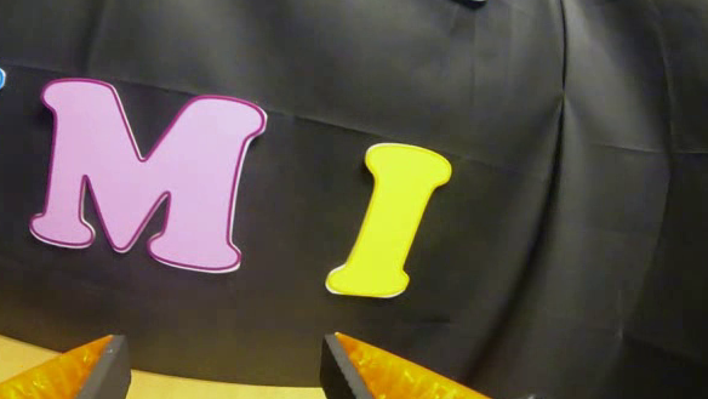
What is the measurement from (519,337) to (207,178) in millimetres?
727

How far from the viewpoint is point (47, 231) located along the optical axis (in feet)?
1.458

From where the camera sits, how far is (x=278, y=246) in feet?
1.872

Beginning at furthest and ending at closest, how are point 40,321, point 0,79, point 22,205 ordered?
1. point 40,321
2. point 22,205
3. point 0,79

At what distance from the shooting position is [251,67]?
47.7cm

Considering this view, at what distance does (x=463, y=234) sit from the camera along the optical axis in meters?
0.681

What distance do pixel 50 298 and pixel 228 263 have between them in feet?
1.034

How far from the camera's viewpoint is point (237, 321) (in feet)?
1.921

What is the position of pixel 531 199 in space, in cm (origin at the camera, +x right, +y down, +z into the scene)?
(36.2, 0.6, 72.3)

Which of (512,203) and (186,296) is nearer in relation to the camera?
(186,296)

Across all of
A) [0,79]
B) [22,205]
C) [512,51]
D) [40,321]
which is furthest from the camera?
[512,51]

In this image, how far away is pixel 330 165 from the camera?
0.564 m

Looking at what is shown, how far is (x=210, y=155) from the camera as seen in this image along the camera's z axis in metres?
0.496

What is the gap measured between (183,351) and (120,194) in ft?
1.074

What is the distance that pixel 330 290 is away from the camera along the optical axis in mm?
620

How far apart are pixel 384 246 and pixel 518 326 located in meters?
0.412

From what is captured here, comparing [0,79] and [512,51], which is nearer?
[0,79]

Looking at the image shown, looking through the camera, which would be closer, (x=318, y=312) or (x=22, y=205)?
(x=22, y=205)

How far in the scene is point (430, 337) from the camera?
0.731 meters

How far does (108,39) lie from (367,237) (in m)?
0.505

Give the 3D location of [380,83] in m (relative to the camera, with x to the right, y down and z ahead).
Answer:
(0.046, -0.189, 0.551)

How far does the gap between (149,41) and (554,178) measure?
0.775 metres

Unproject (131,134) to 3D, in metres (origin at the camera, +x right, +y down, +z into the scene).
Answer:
(-0.291, -0.099, 0.447)
